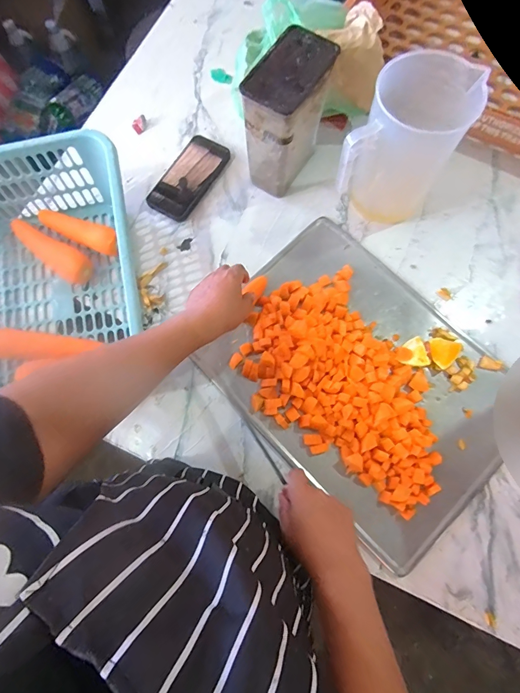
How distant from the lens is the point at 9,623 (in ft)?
0.48

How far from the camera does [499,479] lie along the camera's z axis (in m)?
0.51

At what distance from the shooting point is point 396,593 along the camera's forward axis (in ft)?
3.51

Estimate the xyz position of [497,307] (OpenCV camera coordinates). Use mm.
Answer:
(377, -62, 578)

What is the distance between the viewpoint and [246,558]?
273 mm

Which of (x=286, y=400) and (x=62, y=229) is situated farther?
(x=62, y=229)

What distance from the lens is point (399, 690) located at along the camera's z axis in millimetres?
284

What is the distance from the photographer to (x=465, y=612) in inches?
18.32

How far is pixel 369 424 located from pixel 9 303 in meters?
0.60

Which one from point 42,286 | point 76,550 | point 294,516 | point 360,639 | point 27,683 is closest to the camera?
point 27,683

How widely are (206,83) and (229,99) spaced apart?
6.7cm

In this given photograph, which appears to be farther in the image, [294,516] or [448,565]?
[448,565]

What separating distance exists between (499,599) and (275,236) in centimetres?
60.9

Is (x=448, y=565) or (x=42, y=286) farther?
(x=42, y=286)

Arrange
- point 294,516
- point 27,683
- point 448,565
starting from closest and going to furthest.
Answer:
point 27,683 → point 294,516 → point 448,565

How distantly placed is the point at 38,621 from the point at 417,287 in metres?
0.60

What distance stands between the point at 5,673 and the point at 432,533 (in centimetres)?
49.4

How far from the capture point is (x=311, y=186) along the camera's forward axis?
2.165ft

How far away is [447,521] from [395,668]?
241 millimetres

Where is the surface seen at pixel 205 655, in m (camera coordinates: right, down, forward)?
(-0.027, 0.151, 0.177)

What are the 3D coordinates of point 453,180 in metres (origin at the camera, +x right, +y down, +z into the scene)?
(0.345, -0.295, 0.649)

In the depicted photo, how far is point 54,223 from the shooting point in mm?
642

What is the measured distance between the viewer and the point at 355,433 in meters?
0.52
